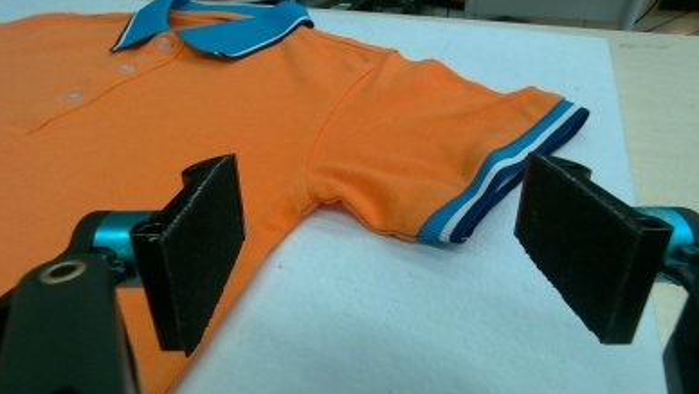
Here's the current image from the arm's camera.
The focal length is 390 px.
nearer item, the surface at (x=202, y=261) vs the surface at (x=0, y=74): the surface at (x=202, y=261)
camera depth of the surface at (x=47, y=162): 22.2cm
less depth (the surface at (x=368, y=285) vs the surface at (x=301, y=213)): the surface at (x=368, y=285)
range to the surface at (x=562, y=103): 22.8cm
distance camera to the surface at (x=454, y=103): 25.0cm
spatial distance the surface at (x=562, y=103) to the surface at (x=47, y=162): 29.9cm
